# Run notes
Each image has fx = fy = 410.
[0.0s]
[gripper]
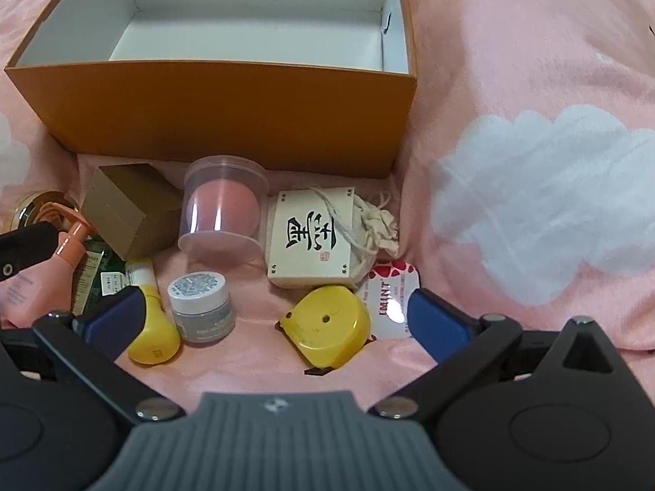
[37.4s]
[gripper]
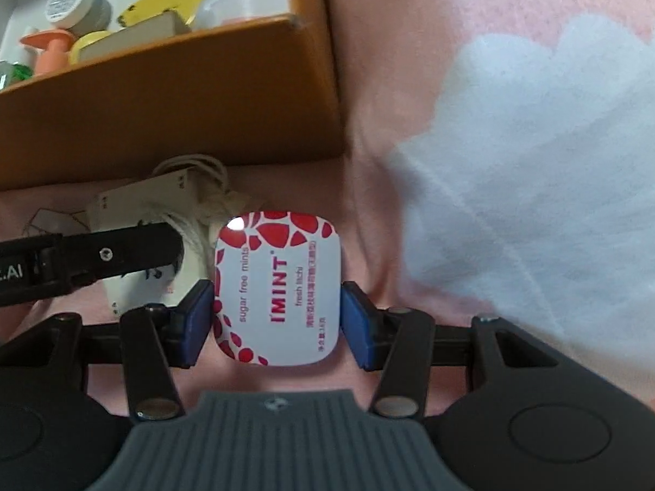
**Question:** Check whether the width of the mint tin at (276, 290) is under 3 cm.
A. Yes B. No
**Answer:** B

